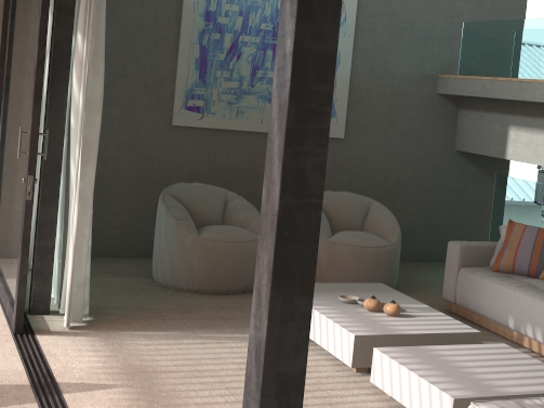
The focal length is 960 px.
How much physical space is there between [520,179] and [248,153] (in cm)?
284

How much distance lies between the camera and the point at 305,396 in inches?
211

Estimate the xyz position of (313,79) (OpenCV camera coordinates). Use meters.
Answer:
(0.10, -0.31, 2.41)

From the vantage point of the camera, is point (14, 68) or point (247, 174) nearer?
point (14, 68)

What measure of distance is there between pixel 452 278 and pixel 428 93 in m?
2.75

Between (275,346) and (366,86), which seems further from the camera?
(366,86)

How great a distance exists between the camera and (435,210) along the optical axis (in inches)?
392

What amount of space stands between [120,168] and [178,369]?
11.3 ft

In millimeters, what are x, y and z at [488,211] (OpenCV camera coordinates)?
(2335, 87, 10180)

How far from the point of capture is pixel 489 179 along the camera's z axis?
10.1 m

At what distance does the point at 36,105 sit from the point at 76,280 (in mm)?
1190

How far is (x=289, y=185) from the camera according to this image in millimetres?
2431

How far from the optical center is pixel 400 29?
31.2ft

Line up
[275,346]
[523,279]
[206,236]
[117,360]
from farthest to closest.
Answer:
1. [206,236]
2. [523,279]
3. [117,360]
4. [275,346]

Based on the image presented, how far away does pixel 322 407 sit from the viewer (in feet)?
17.0

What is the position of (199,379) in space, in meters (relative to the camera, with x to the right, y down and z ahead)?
(-0.40, 0.98, 5.53)

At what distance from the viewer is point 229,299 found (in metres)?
7.58

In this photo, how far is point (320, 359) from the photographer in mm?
6086

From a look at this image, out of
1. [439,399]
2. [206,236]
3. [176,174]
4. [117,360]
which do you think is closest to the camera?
[439,399]

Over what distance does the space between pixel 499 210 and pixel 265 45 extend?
3.08 m

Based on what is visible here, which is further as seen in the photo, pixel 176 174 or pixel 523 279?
pixel 176 174

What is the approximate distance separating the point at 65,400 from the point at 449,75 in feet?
18.9

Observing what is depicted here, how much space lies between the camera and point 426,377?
5.00 metres
